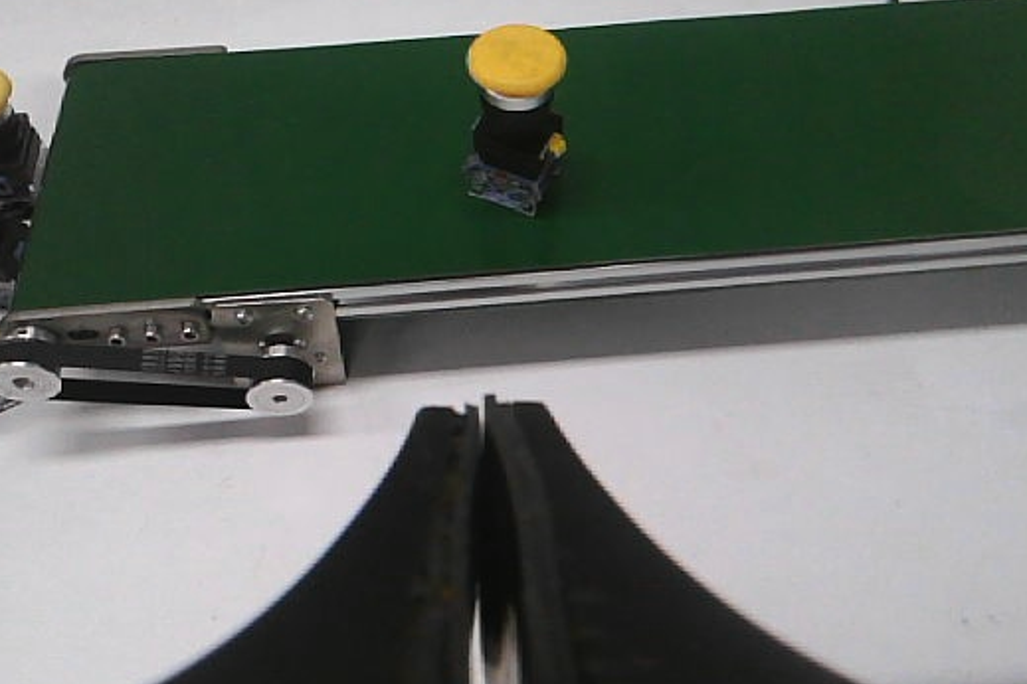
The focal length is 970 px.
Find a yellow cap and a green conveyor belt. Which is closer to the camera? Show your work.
Yellow cap: at (517, 62), depth ≈ 36.3 cm
Green conveyor belt: at (270, 171), depth ≈ 43.1 cm
Compare the depths: 36.3 < 43.1
Closer: yellow cap
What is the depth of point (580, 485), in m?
0.096
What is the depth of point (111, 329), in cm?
38.9
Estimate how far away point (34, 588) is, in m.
0.388
